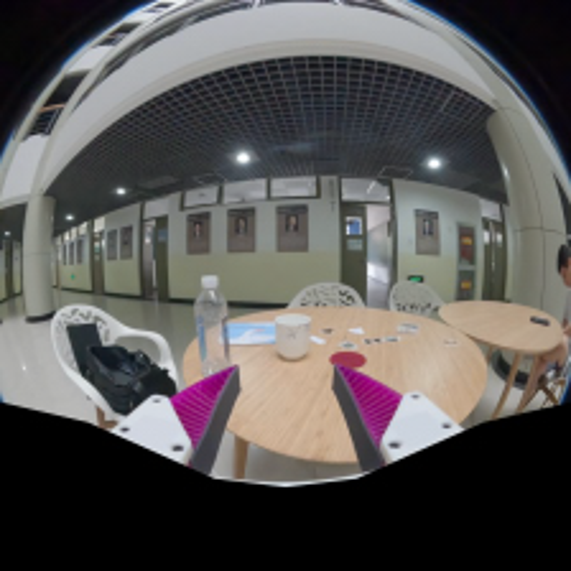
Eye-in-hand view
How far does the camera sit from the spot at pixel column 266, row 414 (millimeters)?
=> 324 mm
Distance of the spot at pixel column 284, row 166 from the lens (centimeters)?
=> 363.1 cm
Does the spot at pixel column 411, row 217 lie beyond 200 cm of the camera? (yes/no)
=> Yes
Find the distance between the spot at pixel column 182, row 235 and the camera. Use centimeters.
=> 444.7 cm
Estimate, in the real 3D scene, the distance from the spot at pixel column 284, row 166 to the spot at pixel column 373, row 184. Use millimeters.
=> 2094 mm
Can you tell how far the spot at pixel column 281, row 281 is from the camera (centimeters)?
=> 459.7 cm
